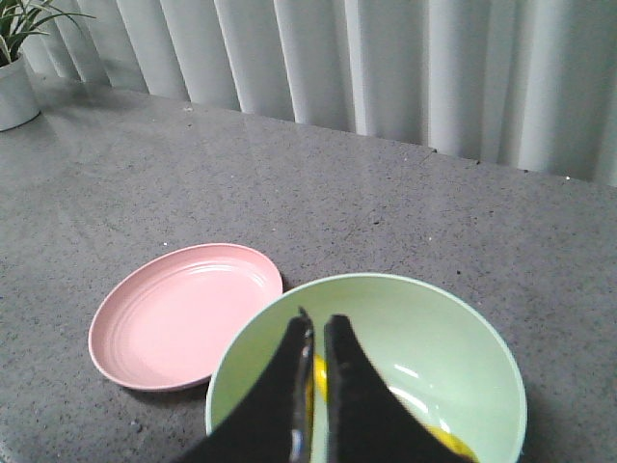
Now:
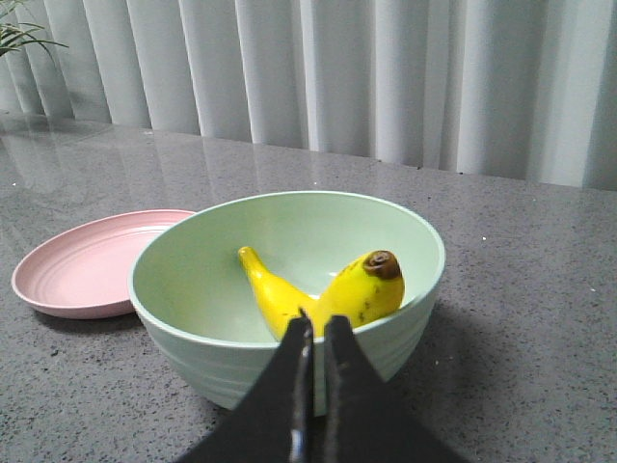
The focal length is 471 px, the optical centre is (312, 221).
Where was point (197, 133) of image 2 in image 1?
[237, 108]
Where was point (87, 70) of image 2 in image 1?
[118, 38]
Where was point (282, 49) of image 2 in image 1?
[325, 28]
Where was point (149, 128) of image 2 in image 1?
[188, 101]
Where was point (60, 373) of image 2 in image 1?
[148, 455]
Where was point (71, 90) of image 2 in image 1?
[104, 57]
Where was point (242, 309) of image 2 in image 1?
hidden
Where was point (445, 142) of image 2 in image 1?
[508, 133]
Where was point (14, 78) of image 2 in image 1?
[45, 41]
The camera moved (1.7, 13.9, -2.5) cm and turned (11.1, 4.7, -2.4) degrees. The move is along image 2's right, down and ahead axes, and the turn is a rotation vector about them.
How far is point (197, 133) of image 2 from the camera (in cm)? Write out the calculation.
Same point in image 1: (237, 108)
Lens distortion: small
Without the rotation = (237, 108) rotated by (-11.1, -4.7, 2.4) degrees = (202, 197)
Shift in y = 197 − 133 = 64 px
Pixels from centre = 197 − 221 = -24 px
Depth = (focal length × move down − pixels from centre × move ahead) ÷ shift = (471 × 13.9 − (-24) × (-2.5)) ÷ 64 = (6546.9 − 60) ÷ 64 = 6486.9 ÷ 64 = 101.4 cm
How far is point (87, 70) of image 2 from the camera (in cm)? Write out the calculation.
Same point in image 1: (118, 38)
Lens distortion: small
Without the rotation = (118, 38) rotated by (-11.1, -4.7, 2.4) degrees = (90, 124)
Shift in y = 124 − 70 = 54 px
Pixels from centre = 124 − 221 = -97 px
Depth = (focal length × move down − pixels from centre × move ahead) ÷ shift = (471 × 13.9 − (-97) × (-2.5)) ÷ 54 = (6546.9 − 242.5) ÷ 54 = 6304.4 ÷ 54 = 116.7 cm
